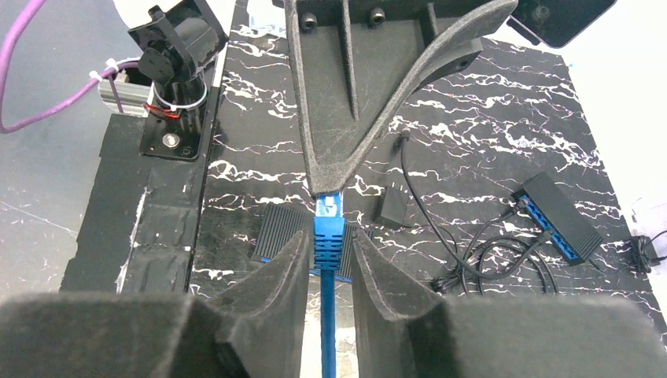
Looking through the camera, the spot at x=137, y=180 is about 409 millimeters away.
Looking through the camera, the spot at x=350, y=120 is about 144 millimeters away.
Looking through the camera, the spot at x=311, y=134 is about 141 millimeters away.
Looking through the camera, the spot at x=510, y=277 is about 490 millimeters away.
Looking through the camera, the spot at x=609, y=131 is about 660 millimeters away.
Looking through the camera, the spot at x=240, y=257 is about 404 millimeters away.
